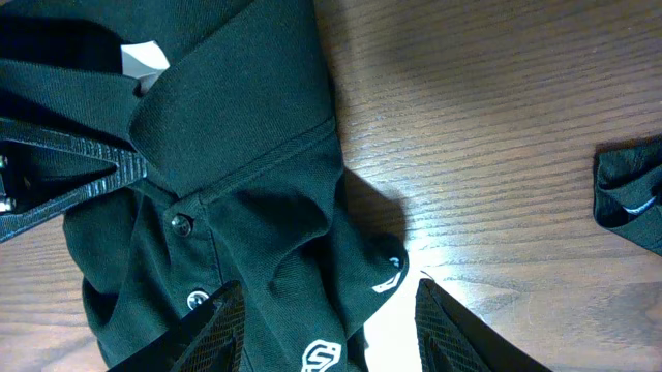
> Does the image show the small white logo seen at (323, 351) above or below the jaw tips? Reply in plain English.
The small white logo seen at (323, 351) appears below the jaw tips in the image.
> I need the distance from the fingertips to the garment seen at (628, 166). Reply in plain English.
16.7 cm from the fingertips.
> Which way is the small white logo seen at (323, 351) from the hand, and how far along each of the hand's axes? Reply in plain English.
About 0.3 cm to the left, 7.9 cm down and 4.9 cm forward.
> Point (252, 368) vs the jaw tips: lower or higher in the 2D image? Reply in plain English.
Point (252, 368) is lower in the 2D image.
